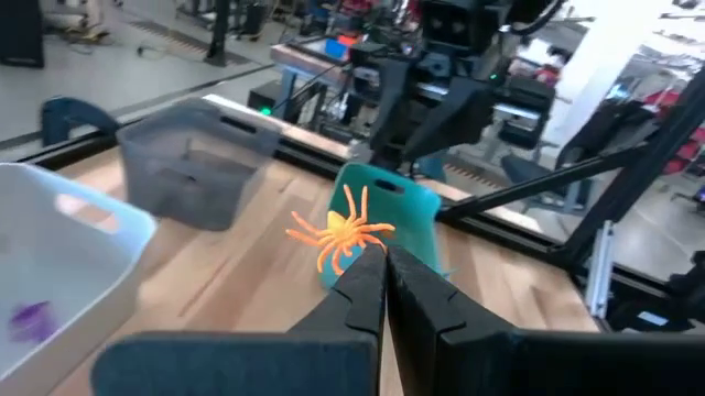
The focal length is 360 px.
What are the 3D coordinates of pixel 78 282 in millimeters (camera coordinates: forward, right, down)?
(296, -231, 68)

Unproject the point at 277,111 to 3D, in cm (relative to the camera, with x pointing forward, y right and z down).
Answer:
(164.6, -35.9, -41.4)

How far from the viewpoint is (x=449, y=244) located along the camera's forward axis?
1.873ft

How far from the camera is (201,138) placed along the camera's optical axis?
1.818ft

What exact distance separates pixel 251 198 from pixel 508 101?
34.3cm

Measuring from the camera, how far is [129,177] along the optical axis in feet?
1.244

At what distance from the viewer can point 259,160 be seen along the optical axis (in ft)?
1.803

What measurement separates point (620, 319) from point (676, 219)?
208.09 inches

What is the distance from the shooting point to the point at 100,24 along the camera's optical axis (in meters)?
3.907

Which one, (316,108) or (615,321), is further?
(316,108)

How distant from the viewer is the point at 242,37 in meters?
5.280

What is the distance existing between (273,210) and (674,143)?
569mm

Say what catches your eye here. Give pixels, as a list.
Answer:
- orange spider trinket [343,232]

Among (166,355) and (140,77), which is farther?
(140,77)

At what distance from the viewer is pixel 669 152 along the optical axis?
19.77 inches

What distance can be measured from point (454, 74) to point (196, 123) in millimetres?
412

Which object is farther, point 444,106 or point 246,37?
point 246,37

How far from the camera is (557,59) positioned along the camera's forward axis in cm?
370.1
